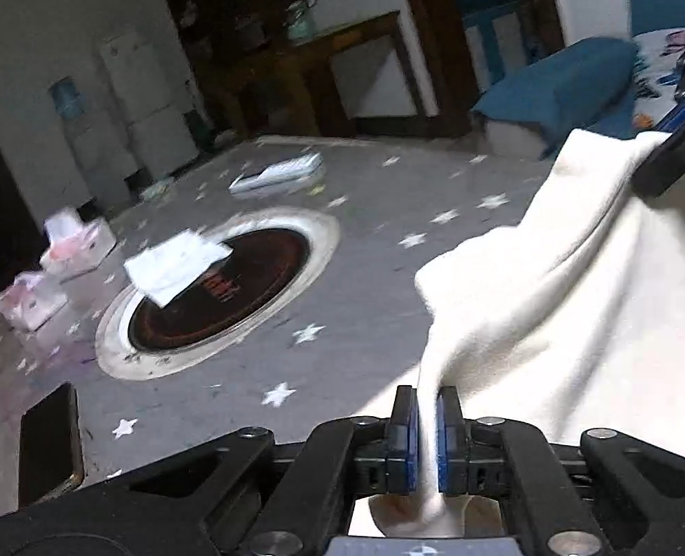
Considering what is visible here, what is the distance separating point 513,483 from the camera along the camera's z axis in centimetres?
8.2

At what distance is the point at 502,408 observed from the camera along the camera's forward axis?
6.25 inches

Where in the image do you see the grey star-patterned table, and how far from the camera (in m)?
[354, 272], 0.462 m

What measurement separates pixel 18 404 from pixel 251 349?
33.0 centimetres

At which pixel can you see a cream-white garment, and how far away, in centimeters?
(602, 300), 17.6 centimeters

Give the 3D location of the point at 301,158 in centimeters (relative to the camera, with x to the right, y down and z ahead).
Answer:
(-7.3, -20.3, 85.8)

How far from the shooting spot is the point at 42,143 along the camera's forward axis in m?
3.908

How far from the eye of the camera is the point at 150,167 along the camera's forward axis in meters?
4.223

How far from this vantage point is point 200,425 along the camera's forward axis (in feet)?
1.172

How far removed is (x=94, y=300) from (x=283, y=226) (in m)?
0.296

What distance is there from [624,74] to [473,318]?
159.2 cm

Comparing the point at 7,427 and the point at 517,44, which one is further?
the point at 517,44

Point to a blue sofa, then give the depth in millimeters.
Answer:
(561, 86), 1198 millimeters

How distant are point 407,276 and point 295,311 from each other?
10.2 cm

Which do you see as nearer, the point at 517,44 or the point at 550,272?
the point at 550,272

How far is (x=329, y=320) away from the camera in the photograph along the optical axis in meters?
0.412

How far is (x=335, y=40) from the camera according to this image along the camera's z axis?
7.245ft

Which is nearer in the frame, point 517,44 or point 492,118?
point 492,118

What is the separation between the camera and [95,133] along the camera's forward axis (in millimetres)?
4124

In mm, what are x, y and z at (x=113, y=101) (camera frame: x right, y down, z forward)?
(-2111, -1545, 4093)
